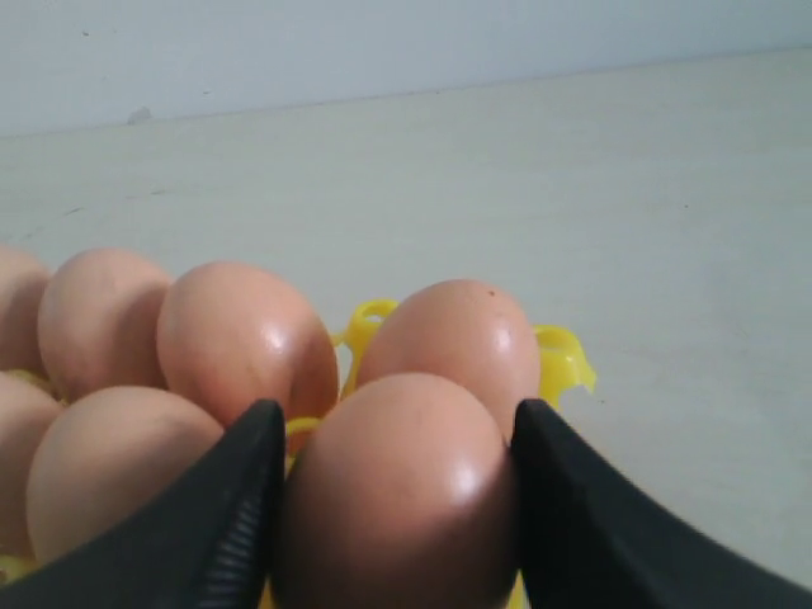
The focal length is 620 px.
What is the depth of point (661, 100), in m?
0.345
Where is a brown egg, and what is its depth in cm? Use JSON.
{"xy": [399, 513], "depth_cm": 8.5}
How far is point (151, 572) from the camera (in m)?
0.065
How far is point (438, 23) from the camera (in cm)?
38.8
